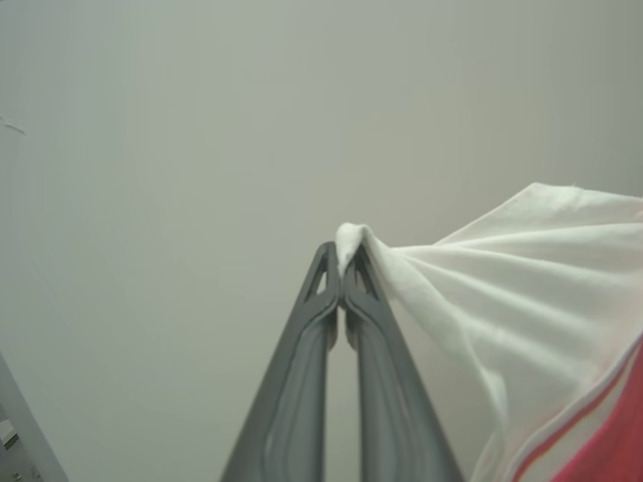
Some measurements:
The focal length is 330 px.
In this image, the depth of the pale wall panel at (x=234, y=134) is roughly 38.4 cm.
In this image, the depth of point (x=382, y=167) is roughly 42.0 cm.
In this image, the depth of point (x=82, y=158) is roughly 36.5 cm.
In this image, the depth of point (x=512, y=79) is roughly 43.4 cm.
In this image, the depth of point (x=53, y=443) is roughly 41.8 cm.
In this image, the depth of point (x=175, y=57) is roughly 36.1 cm.
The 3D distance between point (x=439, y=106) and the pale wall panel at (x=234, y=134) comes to 26.5 cm.
